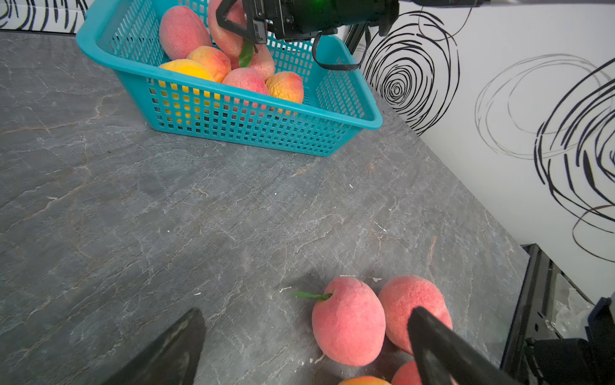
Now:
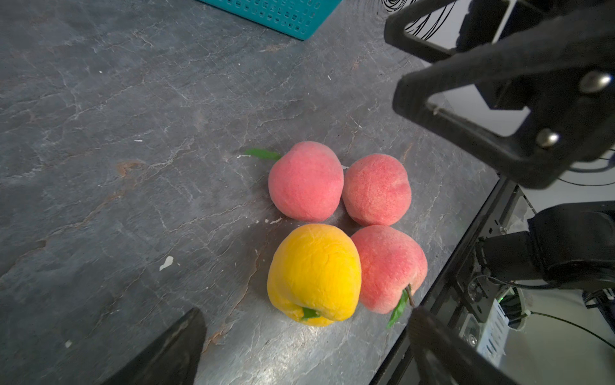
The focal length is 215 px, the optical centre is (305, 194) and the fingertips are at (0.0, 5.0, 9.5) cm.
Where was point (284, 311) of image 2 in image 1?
out of view
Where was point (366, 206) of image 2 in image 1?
[408, 339]
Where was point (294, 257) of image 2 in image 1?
out of view
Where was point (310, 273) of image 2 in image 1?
out of view
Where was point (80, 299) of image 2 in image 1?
out of view
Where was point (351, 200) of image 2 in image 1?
[391, 328]
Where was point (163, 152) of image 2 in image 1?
[218, 302]
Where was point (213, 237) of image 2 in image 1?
out of view
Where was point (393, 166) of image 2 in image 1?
[430, 295]
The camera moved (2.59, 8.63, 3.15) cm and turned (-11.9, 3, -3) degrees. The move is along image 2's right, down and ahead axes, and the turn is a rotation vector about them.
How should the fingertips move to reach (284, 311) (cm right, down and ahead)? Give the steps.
Match in image 1: out of view, so can't triangulate
Depth ≈ 16.9 cm
Right of the camera ≈ -1.7 cm
Down from the camera ≈ 8.6 cm
Offset = (right, down, depth) - fingertips = (-1.7, 8.6, 16.9) - (0.0, 5.0, 9.5) = (-1.7, 3.6, 7.4) cm
Would the fingertips close on that exact spot? no
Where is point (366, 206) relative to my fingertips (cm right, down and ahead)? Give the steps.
Match in image 1: (408, 339)
Lens distortion: small, but non-square pixels can throw off triangulation
Depth ≈ 22.7 cm
Right of the camera = (x - centre x) × depth / focal length = (366 - 305) × 22.7 / 215 = 6.4 cm
Down from the camera = (y - centre y) × depth / focal length = (206 - 194) × 22.7 / 215 = 1.3 cm
Offset = (right, down, depth) - fingertips = (6.4, 1.3, 22.7) - (0.0, 5.0, 9.5) = (6.4, -3.7, 13.2) cm
Would the fingertips close on that exact spot? no
